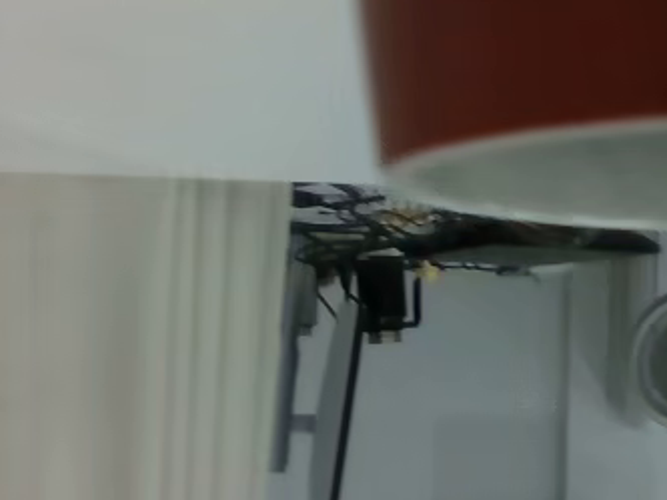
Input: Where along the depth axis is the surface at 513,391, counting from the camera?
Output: It's 314.6 centimeters away.
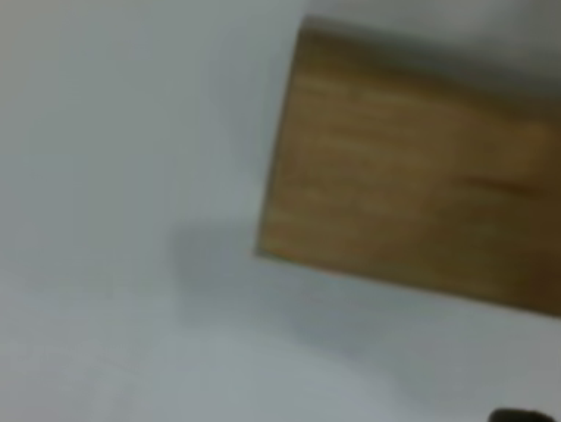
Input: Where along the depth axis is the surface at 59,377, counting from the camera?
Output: It's 19.3 centimeters away.
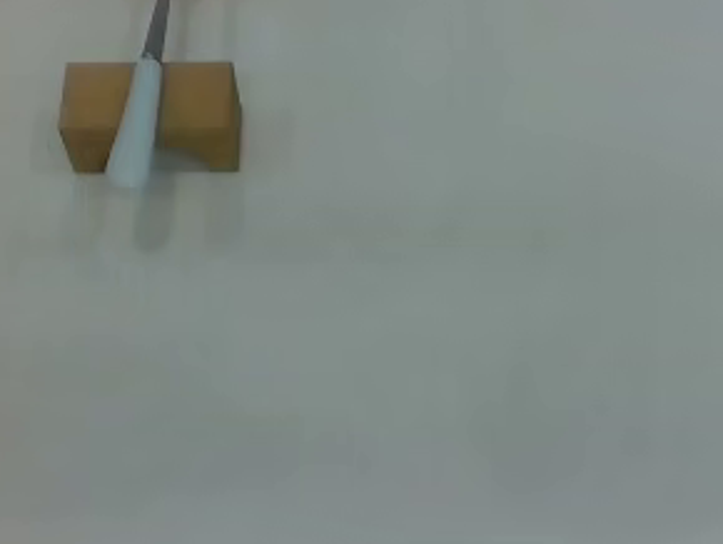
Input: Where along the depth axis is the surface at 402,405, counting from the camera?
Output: It's 51.4 centimeters away.
